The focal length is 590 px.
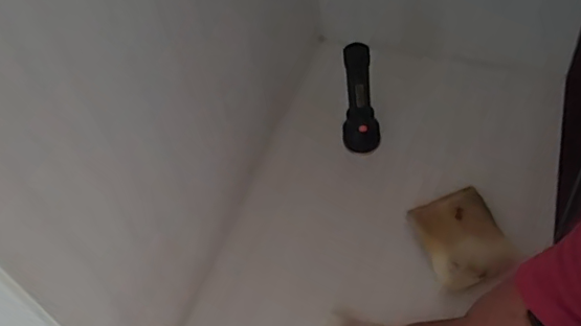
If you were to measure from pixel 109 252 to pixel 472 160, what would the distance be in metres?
0.748

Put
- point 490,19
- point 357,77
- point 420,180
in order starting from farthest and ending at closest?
point 420,180
point 490,19
point 357,77

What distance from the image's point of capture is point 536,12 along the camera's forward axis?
2.423 feet

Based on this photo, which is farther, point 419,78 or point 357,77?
point 419,78

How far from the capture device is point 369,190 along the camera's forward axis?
113.9 cm

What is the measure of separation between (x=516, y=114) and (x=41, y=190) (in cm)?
76.6

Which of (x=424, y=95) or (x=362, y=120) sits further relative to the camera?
(x=424, y=95)

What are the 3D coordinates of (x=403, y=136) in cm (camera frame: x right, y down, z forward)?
(20.6, -4.8, 105.3)

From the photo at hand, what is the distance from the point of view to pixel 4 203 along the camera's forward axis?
378 mm

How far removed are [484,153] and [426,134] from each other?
111 millimetres

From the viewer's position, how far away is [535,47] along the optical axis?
31.59 inches

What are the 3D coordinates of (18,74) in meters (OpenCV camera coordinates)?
(-0.165, -0.054, 0.370)

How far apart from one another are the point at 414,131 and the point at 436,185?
0.142 m

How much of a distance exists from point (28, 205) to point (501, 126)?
2.588 ft

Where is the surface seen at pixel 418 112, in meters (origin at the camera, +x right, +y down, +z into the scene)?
(0.222, -0.088, 0.999)

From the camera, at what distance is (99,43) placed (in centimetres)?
44.1

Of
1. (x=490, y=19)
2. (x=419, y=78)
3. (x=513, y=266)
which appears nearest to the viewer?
(x=513, y=266)

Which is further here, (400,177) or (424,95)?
(400,177)

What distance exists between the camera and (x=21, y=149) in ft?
1.265

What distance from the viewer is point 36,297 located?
16.65 inches

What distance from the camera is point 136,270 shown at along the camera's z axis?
1.753 feet

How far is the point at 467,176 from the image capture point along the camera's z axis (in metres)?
1.092

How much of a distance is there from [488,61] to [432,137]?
0.218 meters
